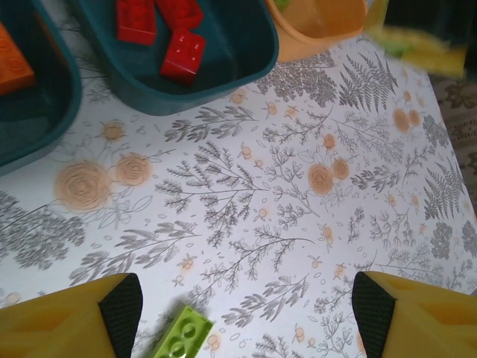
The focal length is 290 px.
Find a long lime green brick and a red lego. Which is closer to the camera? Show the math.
Long lime green brick: at (186, 335), depth ≈ 24.6 cm
Red lego: at (181, 65), depth ≈ 27.7 cm
Comparison: 24.6 < 27.7
Closer to the camera: long lime green brick
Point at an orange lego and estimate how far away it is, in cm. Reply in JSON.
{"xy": [17, 76], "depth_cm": 21.0}
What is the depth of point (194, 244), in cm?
27.2
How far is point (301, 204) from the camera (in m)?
0.341
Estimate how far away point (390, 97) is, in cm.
46.9
